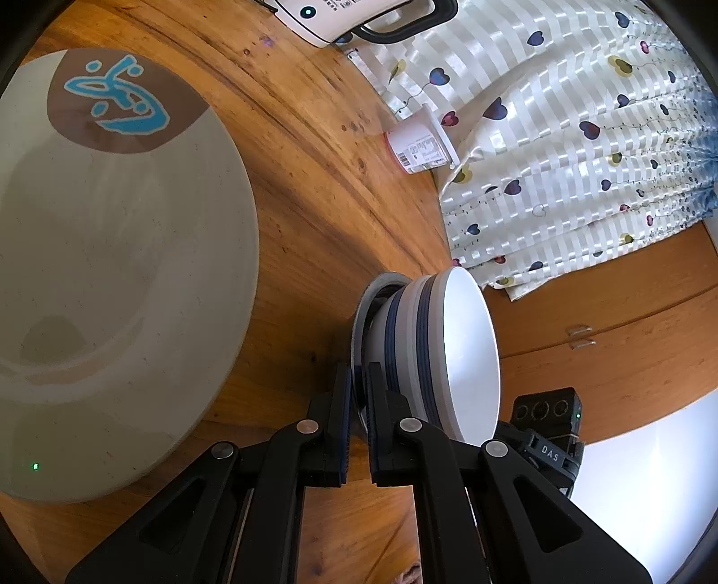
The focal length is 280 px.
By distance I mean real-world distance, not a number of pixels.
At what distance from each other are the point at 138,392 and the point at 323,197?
0.184 metres

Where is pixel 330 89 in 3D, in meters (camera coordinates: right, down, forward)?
(-0.032, -0.264, 0.269)

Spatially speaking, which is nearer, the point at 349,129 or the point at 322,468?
the point at 322,468

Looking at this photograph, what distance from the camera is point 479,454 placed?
0.069 m

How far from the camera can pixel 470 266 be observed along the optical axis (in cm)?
101.1

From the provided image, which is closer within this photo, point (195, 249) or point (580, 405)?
point (195, 249)

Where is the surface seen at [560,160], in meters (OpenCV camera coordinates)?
(0.541, -0.375, 0.512)

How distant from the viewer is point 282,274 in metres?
0.149

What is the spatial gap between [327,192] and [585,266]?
3.614ft

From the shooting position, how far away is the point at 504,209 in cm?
82.6

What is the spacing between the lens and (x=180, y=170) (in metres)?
0.076

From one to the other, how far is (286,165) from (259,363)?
0.438 ft

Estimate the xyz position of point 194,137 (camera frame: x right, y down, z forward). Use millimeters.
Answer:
(-63, -63, 79)

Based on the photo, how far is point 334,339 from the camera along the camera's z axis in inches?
6.80

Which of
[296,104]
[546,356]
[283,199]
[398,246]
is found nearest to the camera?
[283,199]

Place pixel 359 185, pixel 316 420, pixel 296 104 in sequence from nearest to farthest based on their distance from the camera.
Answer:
1. pixel 316 420
2. pixel 296 104
3. pixel 359 185

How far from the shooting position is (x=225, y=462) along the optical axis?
2.39 inches

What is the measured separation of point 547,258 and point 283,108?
39.88 inches

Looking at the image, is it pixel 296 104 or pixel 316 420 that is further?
pixel 296 104

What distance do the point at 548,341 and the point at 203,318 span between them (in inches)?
43.81

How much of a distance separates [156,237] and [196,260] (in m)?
0.016

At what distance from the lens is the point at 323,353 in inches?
6.37

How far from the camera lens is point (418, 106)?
526 mm
